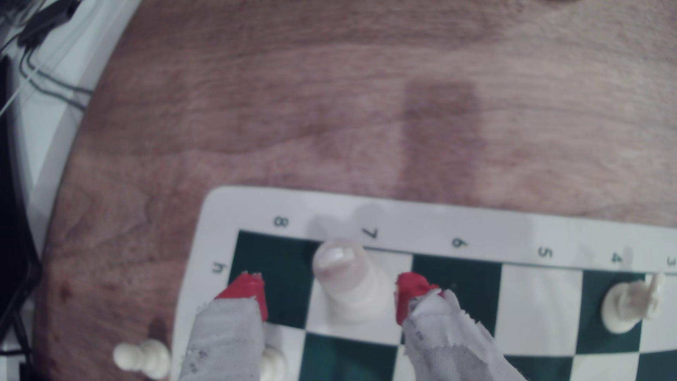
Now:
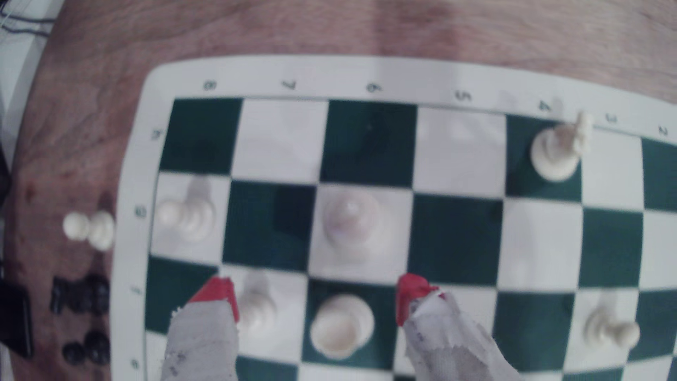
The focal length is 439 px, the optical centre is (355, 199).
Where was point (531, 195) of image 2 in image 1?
[598, 351]
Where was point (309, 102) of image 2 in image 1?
[392, 254]
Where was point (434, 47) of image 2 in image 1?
[520, 198]
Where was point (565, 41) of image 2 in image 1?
[638, 183]
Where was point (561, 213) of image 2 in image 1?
[619, 360]
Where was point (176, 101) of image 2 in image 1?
[241, 232]
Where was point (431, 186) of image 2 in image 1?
[510, 347]
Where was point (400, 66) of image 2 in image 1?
[486, 219]
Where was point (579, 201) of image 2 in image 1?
[636, 350]
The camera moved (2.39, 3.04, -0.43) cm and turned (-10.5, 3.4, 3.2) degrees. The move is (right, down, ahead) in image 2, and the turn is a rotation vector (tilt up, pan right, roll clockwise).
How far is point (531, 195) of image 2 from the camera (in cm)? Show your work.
Match in image 1: (598, 351)
Lens distortion: too large to triangulate
Depth by eye ≈ 16.5 cm
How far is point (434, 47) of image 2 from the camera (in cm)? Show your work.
Match in image 1: (520, 198)
Lens distortion: too large to triangulate
Depth by eye ≈ 17.9 cm
